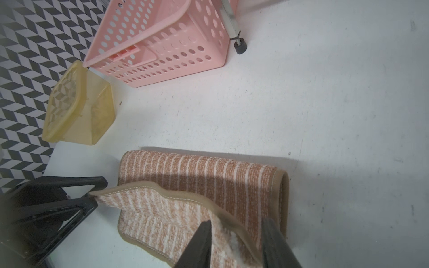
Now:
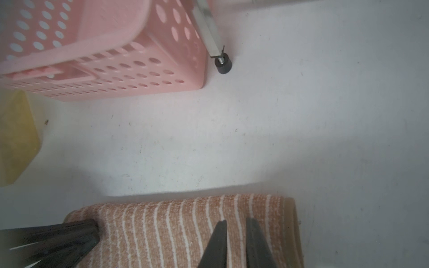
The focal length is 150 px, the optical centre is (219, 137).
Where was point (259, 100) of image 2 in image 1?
[266, 68]
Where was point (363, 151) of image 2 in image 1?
[350, 95]
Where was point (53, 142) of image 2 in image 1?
[122, 115]
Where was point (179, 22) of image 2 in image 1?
[209, 14]
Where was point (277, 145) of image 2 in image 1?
[277, 98]
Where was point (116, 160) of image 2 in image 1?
[161, 122]
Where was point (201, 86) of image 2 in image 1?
[223, 64]
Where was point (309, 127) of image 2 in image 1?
[304, 82]
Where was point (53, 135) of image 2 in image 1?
[123, 110]
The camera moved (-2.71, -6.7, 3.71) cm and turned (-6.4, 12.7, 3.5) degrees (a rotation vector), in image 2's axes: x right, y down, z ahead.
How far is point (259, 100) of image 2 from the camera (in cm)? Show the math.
Same point in image 1: (266, 68)
Lens distortion: small, but non-square pixels can throw off triangulation
Estimated depth: about 14.2 cm
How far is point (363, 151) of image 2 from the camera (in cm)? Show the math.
Same point in image 1: (350, 95)
Lens distortion: small
Corrected for the turn = (350, 95) rotated by (6.4, -12.7, -3.5) degrees = (301, 78)
Disparity in y = 78 - 151 = -73 px
Pixels from centre = 78 - 137 = -59 px
Depth = (focal length * move down - pixels from centre * move ahead) / disparity = (150 * (-6.7) - (-59) * 3.71) / (-73) = (-1005 - (-218.89)) / (-73) = -786.11 / (-73) = 10.8 cm
